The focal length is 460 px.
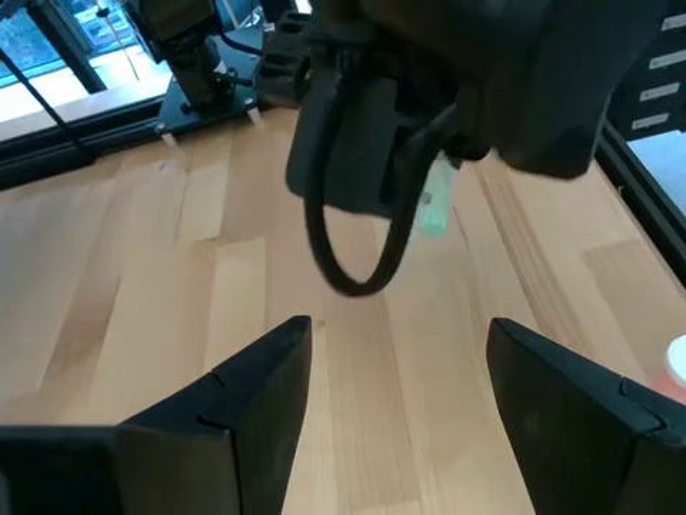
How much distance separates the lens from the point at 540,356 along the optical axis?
7.9 centimetres

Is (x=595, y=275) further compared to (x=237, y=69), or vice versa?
(x=237, y=69)

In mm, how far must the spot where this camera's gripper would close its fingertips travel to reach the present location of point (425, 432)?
187

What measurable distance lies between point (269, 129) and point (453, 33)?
43.0cm

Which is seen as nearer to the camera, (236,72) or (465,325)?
(465,325)

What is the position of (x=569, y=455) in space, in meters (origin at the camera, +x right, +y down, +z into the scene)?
(0.035, 0.031, 0.069)

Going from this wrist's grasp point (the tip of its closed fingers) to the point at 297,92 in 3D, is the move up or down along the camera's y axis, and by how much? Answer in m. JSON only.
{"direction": "up", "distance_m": 0.112}

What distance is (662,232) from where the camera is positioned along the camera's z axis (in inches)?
12.27

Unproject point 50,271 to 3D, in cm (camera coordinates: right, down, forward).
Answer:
(-28.7, 1.3, 46.3)

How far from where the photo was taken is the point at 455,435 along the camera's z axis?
0.267 metres

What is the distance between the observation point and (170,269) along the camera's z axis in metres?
0.420

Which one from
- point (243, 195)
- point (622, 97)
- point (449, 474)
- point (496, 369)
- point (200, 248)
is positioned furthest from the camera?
point (622, 97)

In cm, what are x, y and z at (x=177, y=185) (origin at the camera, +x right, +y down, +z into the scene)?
(-17.6, -7.7, 50.0)

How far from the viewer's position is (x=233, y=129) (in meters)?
0.541

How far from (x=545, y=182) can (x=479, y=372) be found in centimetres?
17.6

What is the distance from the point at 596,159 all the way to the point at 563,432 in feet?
1.213

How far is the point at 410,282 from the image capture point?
0.342m

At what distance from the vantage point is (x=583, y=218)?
0.339 metres

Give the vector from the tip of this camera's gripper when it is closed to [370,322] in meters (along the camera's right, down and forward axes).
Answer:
(0.006, 0.026, 0.221)

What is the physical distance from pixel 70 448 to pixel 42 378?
41.7 centimetres

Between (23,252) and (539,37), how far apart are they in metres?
0.543

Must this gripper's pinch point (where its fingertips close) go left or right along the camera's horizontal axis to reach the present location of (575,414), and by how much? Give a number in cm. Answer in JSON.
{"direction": "right", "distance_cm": 2.1}

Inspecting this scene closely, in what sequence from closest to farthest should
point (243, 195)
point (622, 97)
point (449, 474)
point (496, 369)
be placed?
point (496, 369) < point (449, 474) < point (243, 195) < point (622, 97)

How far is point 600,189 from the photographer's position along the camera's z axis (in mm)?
351

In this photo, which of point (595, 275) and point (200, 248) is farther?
point (200, 248)

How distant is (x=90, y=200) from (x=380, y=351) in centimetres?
39.1

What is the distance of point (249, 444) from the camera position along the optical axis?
65 mm
